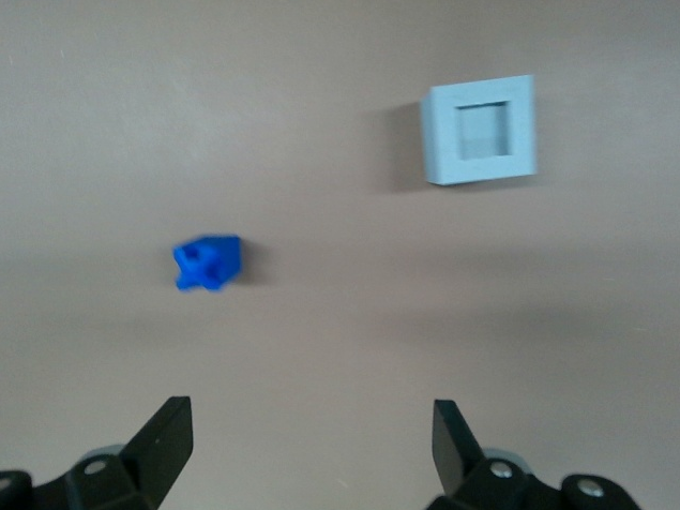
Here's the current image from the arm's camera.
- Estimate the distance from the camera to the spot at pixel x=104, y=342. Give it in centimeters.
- ~52.3 centimetres
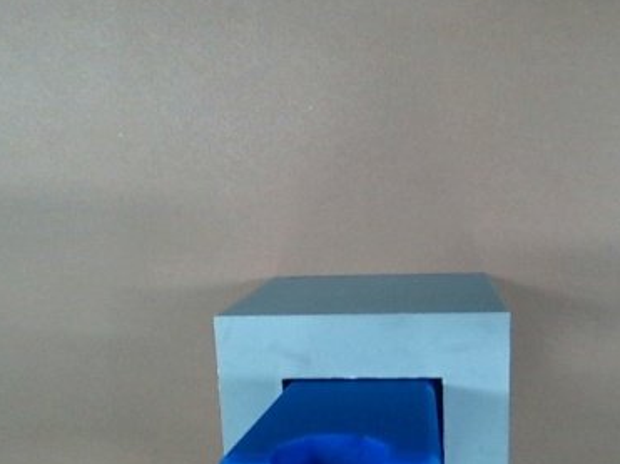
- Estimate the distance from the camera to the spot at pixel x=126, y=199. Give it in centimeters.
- ~28.6 centimetres
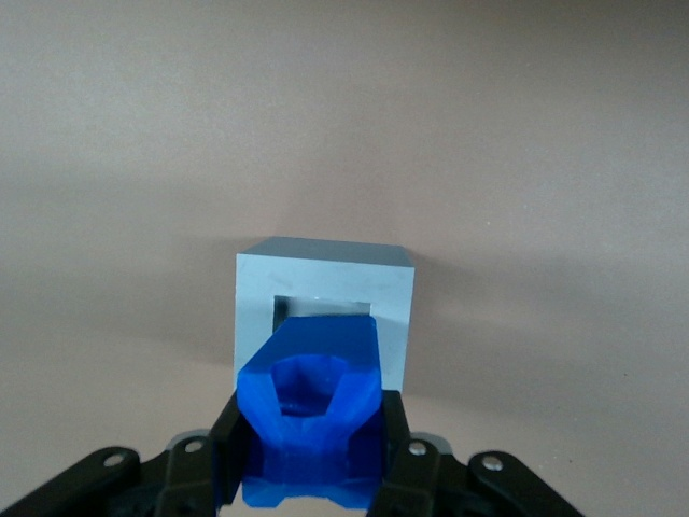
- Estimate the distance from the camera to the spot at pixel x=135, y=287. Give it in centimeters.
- ~29.7 centimetres
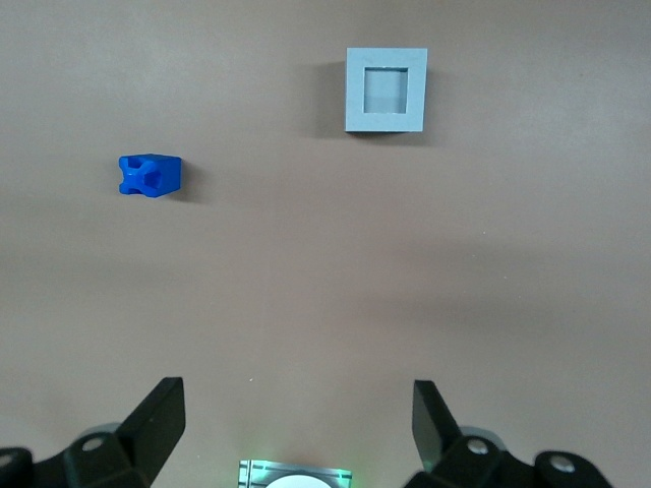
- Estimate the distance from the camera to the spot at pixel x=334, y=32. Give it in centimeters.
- ~50.3 centimetres
